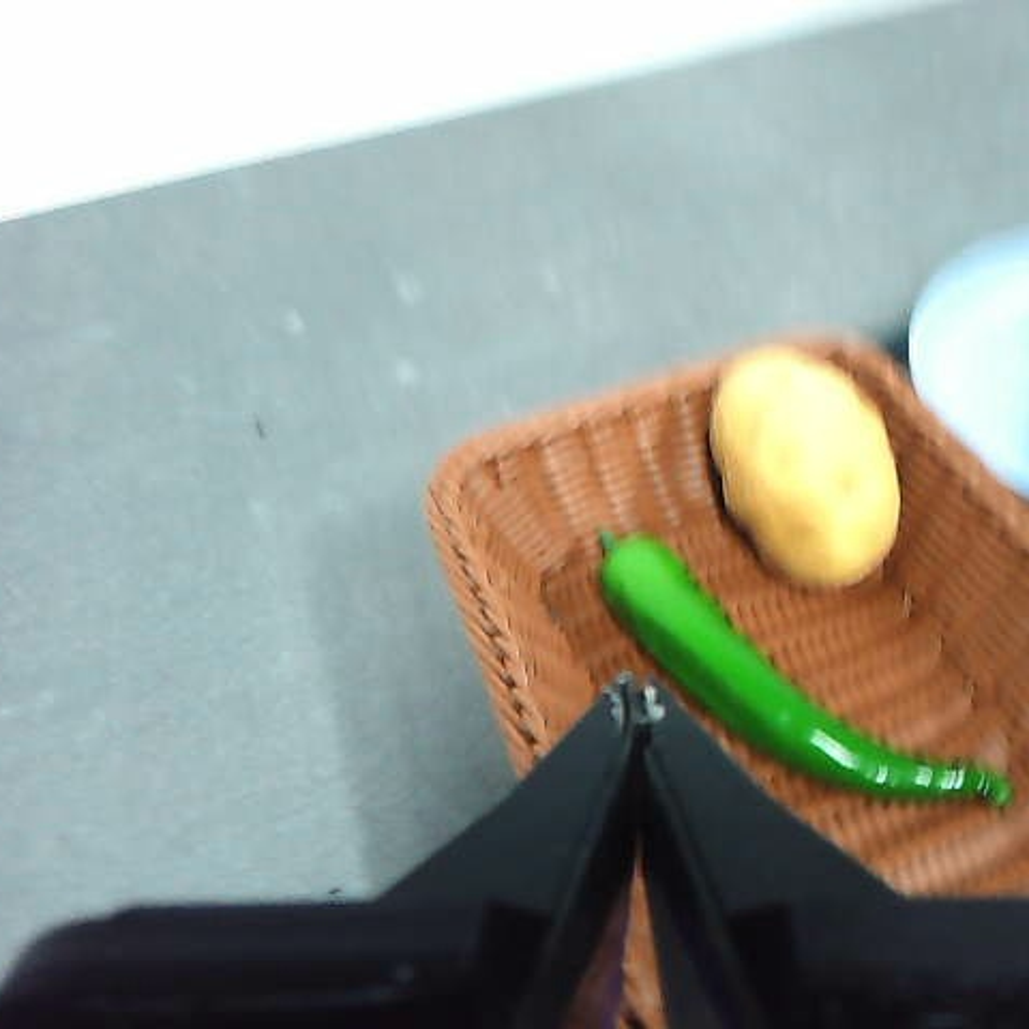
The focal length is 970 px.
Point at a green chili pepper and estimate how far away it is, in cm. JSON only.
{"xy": [654, 594], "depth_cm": 35.3}
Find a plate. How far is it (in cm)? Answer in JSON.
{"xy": [997, 369], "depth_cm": 47.9}
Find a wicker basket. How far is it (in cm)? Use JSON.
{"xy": [985, 648], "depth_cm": 34.9}
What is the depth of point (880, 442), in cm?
36.6
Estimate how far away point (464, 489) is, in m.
0.371
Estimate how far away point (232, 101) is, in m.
0.634
